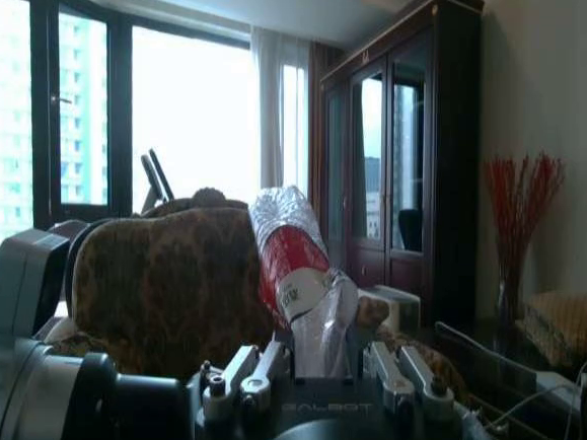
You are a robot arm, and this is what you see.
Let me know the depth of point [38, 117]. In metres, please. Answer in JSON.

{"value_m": 2.64}

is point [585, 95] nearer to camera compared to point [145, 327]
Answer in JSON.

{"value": false}

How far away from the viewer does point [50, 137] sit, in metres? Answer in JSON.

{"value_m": 2.68}

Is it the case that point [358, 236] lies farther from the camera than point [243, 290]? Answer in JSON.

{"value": true}

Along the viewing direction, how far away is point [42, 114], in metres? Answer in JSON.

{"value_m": 2.65}

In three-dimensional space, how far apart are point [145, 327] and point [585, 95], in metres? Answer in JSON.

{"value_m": 2.31}

